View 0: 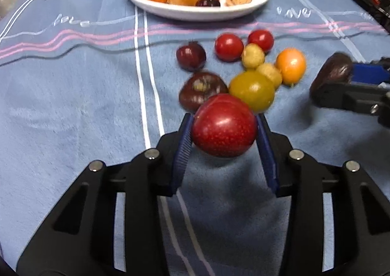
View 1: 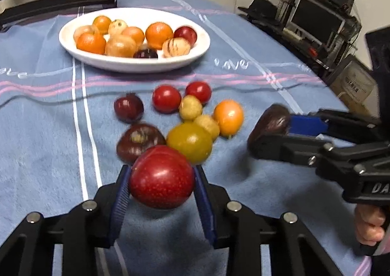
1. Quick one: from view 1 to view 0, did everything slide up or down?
up
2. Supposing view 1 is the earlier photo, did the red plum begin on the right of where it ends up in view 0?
no
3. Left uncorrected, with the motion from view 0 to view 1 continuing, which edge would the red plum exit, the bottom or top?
bottom
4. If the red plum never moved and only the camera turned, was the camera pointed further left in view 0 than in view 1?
yes
